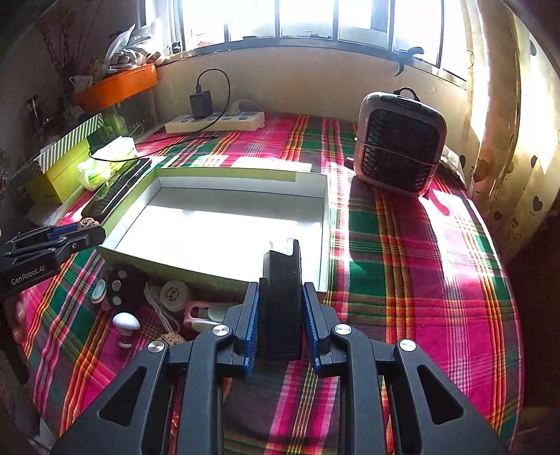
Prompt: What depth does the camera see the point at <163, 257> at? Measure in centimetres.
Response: ~20.5 centimetres

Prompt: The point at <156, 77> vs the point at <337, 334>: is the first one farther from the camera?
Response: yes

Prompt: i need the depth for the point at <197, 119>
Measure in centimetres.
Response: ~45.2 centimetres

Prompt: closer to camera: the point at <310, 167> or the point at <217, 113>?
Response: the point at <310, 167>

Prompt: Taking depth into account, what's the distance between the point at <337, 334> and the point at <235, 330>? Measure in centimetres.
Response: ~4.0 centimetres

